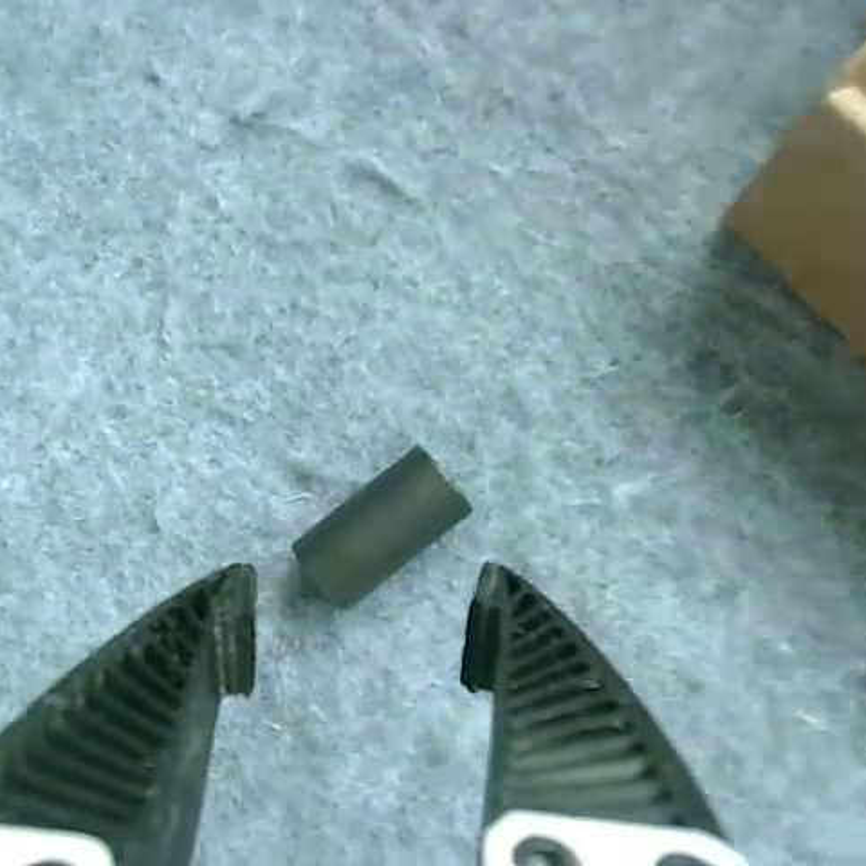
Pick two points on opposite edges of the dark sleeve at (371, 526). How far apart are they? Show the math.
Physical size ≈ 1.7 cm
Edges: (350, 498), (402, 565)
Apparent size = √((402 - 350)² + (565 - 498)²) = 85 px
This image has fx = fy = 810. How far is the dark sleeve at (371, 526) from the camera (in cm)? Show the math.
Distance from the camera = focal length · physical size / apparent size = 810 · 1.7 / 85 = 16.2 cm
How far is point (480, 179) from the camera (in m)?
0.185
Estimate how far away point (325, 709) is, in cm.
16.9
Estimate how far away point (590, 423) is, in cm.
17.1
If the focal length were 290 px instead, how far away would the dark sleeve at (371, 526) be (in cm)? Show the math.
Distance from the camera = focal length · physical size / apparent size = 290 · 1.7 / 85 = 5.8 cm
